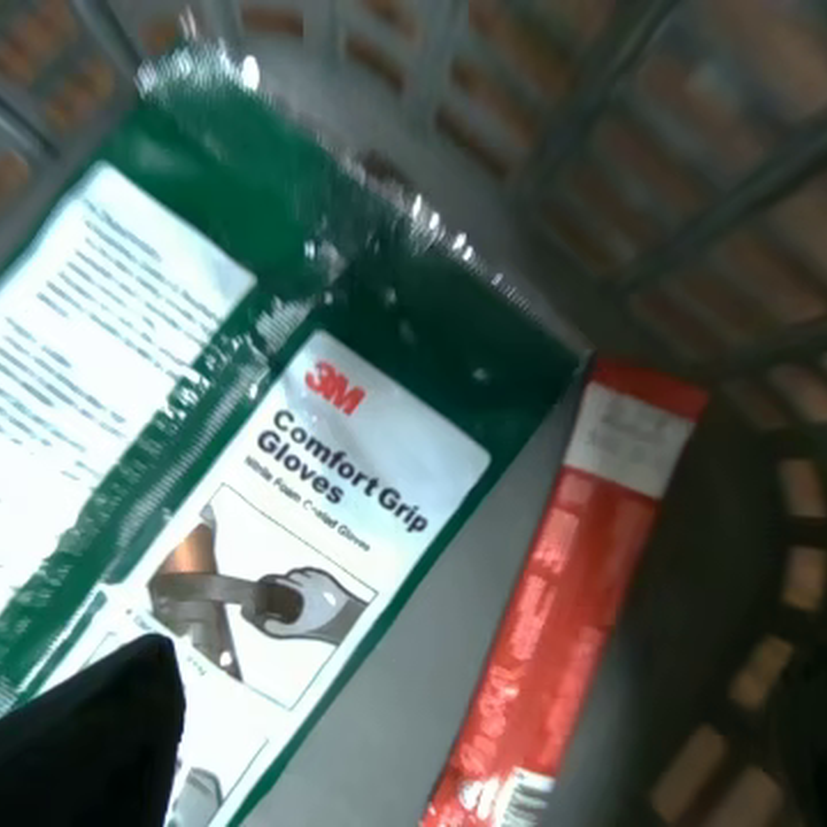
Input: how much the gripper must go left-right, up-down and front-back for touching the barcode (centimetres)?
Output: right by 1.5, down by 11.3, forward by 7.0
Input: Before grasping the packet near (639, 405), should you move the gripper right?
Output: Yes.
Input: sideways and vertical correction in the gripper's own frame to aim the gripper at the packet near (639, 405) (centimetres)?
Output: right by 4.8, down by 2.2
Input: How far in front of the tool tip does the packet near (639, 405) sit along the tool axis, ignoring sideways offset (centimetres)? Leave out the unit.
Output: 12.6
